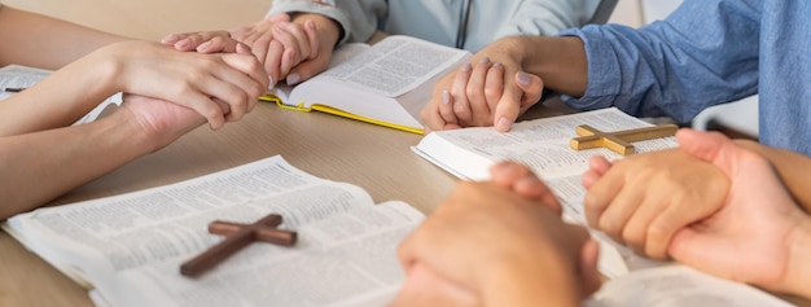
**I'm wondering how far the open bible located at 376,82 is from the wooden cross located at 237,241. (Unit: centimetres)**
The distance is about 48.8 centimetres.

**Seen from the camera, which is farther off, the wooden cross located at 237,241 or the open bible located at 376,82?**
The open bible, by depth.

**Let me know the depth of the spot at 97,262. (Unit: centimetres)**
It's about 114.8 centimetres away.

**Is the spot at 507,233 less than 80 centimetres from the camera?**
No.

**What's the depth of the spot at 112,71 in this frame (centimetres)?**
I'd estimate 140.4 centimetres.

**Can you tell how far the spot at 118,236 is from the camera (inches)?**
Looks like 47.0 inches.

